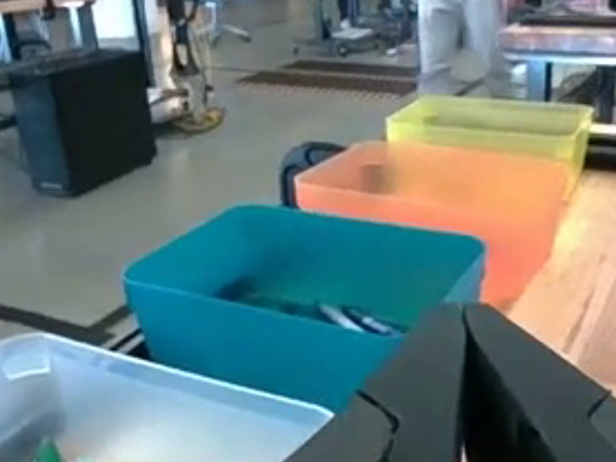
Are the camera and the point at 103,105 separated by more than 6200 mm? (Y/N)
N
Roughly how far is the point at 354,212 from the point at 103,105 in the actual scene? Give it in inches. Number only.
127.9
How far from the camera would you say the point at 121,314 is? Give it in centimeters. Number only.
240.1
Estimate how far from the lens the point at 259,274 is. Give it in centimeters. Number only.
52.0
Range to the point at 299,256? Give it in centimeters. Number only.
49.8
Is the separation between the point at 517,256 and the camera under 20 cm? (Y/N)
N
